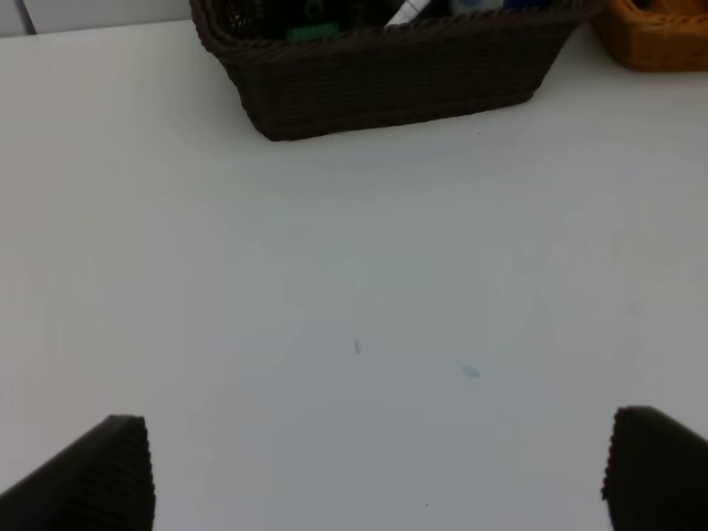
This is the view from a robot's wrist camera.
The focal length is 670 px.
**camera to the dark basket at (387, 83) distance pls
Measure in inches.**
19.8 in.

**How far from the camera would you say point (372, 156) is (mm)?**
527 mm.

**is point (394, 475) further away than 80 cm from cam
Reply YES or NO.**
NO.

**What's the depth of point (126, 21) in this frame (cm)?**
61.5 cm.

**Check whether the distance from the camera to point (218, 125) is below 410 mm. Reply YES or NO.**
NO.

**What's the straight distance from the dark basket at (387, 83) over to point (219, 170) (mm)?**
143 mm.

